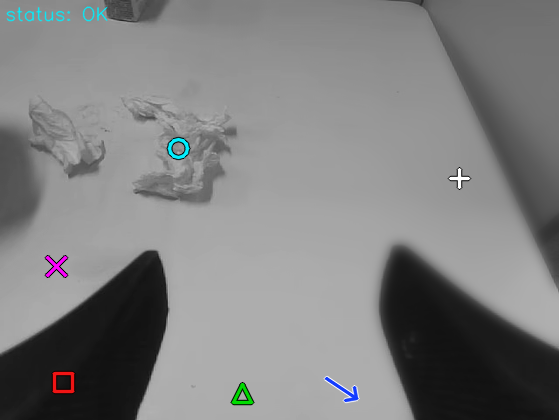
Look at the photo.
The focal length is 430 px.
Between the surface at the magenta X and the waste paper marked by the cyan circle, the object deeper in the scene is the waste paper marked by the cyan circle.
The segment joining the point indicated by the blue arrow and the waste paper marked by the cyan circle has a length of 25.1 cm.
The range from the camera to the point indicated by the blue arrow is 28.1 cm.
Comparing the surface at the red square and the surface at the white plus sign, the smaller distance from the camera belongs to the surface at the red square.
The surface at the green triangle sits 27.8 cm from the camera.
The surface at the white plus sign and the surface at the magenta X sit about 35.8 cm from each other.
